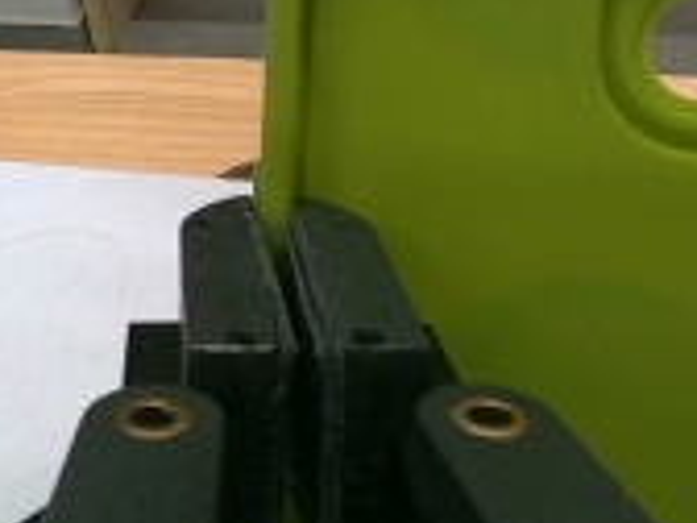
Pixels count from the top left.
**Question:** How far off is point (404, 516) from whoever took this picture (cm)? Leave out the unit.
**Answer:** 7.9

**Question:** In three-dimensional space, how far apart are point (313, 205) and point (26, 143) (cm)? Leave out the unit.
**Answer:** 22.6

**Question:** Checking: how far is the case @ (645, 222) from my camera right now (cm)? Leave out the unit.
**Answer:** 11.8

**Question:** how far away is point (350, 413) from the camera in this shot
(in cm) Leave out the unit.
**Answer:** 7.7

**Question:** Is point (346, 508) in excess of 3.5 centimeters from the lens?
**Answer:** Yes.

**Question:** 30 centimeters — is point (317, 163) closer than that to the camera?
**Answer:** Yes.

